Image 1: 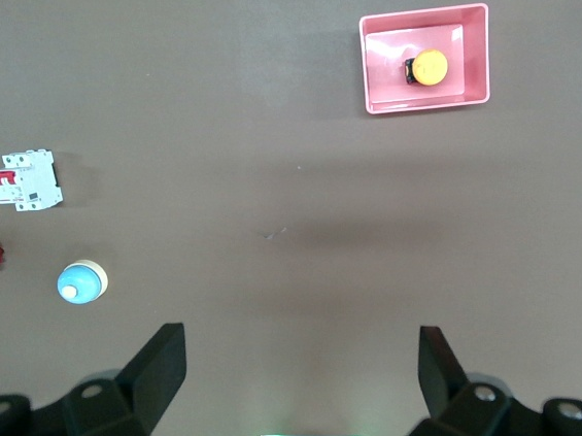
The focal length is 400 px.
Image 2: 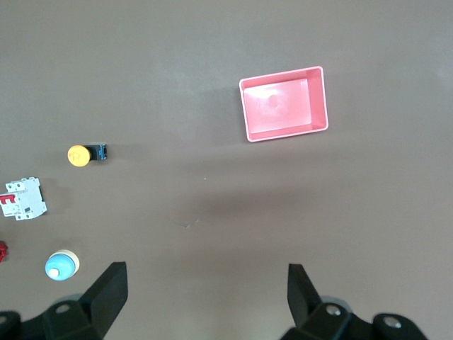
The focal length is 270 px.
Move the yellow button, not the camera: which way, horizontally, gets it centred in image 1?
left
